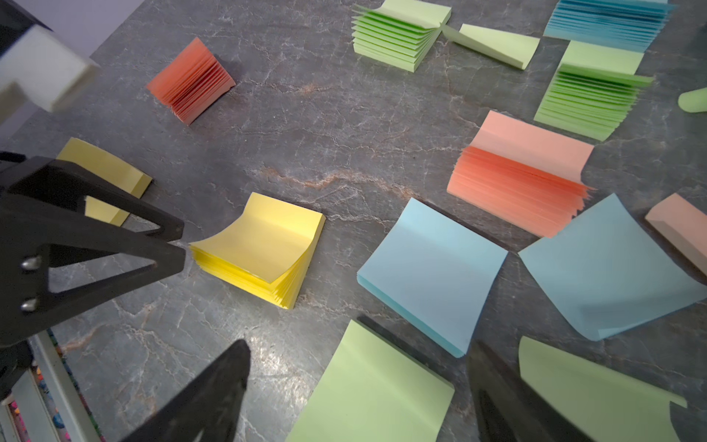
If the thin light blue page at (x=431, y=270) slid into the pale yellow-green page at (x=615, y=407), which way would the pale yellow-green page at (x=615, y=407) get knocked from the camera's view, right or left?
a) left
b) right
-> b
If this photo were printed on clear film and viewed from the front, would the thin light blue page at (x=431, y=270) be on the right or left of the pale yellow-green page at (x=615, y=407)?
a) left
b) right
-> a
